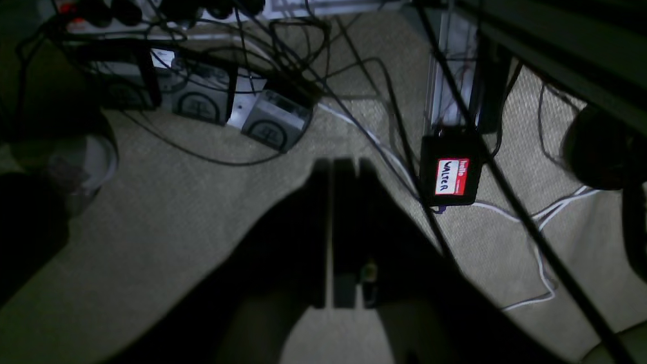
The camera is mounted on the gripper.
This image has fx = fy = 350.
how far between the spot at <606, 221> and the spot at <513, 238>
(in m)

About 0.210m.

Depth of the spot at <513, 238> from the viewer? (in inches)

About 33.7in from the camera.

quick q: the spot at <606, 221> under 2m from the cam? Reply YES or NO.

YES

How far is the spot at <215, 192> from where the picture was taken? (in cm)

I'd say 81.0cm.

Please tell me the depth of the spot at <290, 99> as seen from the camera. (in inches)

Close to 23.8in.

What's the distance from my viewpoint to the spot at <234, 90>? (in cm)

The depth is 60.6cm.

